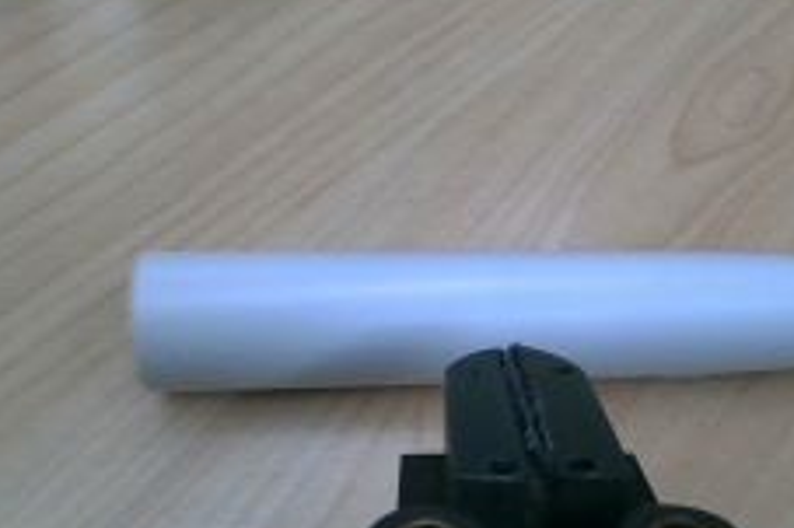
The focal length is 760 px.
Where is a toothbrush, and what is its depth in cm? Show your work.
Pixel: (508, 316)
Edge pixels: (648, 251), (649, 374)
Size in pixels = √((649 - 648)² + (374 - 251)²) = 123 px
Physical size ≈ 2.5 cm
Depth = focal length · physical size / size in pixels = 760 · 2.5 / 123 = 15.4 cm
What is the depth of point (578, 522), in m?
0.076
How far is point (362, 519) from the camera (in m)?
0.139
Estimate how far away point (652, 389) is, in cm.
15.8
